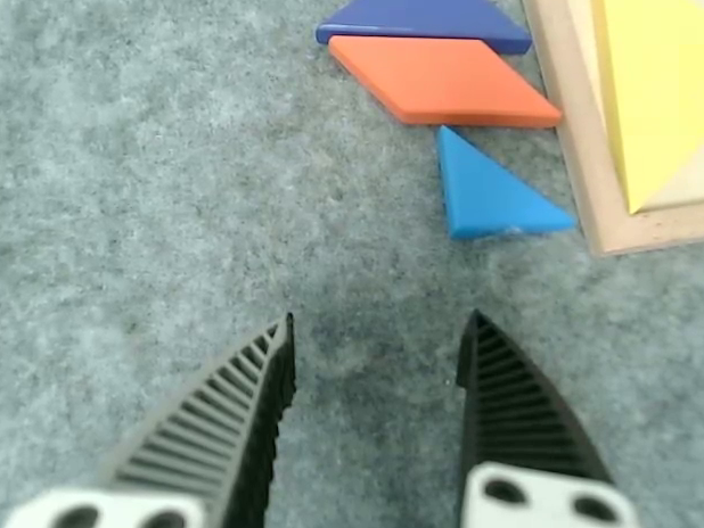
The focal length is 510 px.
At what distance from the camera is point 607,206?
14.8 cm

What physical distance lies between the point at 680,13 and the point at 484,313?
0.113m

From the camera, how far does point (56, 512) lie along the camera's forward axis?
0.227ft

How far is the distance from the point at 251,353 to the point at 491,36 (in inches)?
4.72

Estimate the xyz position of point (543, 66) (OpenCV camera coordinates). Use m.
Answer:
(0.061, -0.063, 0.165)

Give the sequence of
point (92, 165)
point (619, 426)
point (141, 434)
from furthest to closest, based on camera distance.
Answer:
point (92, 165) → point (619, 426) → point (141, 434)

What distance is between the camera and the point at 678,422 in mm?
141

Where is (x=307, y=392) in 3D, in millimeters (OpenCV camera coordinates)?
(-13, 36, 144)

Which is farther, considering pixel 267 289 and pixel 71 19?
pixel 71 19

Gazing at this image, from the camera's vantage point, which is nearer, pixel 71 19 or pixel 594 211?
pixel 594 211

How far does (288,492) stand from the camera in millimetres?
139

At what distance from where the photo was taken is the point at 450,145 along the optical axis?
0.499 feet

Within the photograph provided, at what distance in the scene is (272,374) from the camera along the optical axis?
0.354 ft

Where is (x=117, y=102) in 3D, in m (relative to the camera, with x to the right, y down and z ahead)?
(-0.075, -0.052, 0.166)

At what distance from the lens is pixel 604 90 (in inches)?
6.16

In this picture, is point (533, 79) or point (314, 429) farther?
point (533, 79)

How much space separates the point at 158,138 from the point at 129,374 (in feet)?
0.241

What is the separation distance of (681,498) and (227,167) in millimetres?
159

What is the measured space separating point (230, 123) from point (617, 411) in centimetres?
14.2

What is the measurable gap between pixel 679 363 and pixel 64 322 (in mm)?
176

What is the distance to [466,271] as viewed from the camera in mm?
151

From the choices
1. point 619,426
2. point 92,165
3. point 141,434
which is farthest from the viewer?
point 92,165

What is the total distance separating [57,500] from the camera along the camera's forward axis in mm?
71
